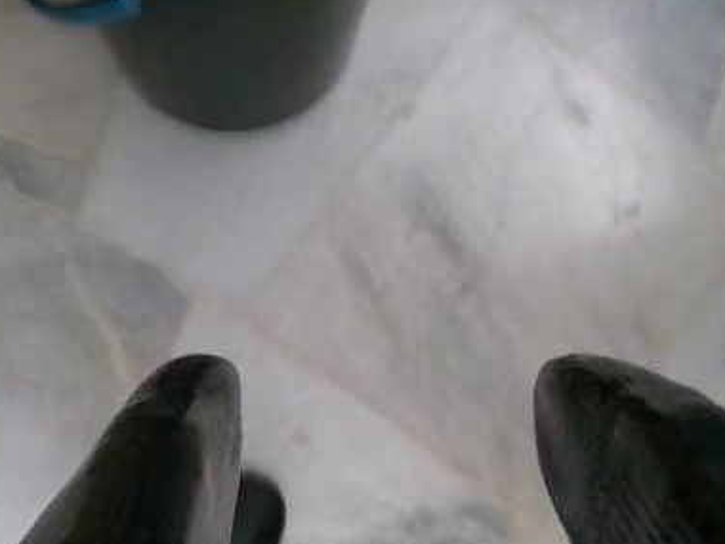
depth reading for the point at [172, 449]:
6.9 cm.
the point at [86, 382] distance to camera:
67.8 cm.
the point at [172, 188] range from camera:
72.4 cm.
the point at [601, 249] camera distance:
75.2 cm.
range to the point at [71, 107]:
73.1 cm.
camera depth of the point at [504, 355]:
71.7 cm.
